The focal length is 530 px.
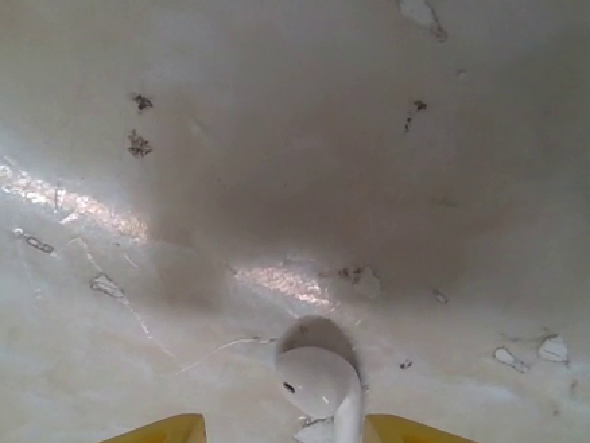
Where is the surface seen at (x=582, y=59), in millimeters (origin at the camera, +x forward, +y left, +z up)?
(97, -52, 29)

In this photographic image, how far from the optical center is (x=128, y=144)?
99 millimetres

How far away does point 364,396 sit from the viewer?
125 mm

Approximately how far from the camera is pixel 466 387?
0.125m

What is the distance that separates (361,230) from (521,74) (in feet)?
0.135

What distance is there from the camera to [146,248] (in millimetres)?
107

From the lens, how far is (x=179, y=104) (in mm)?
97

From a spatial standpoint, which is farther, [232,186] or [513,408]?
[513,408]

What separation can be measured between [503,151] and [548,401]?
2.59 inches

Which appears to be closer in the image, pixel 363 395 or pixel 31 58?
pixel 31 58

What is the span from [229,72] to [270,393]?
0.239 ft

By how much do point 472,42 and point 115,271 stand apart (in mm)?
82

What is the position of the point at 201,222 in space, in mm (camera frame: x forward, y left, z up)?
(106, 19, 0)

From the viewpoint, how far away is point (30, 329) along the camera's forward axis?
0.114 metres

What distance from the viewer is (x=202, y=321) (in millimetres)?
115

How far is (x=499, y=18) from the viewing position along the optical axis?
9.4cm

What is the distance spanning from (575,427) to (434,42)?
0.101 meters

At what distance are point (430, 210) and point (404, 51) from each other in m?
0.031

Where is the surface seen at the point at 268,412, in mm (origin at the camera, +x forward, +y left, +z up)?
(125, 6, -46)

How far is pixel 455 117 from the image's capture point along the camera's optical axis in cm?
10.0
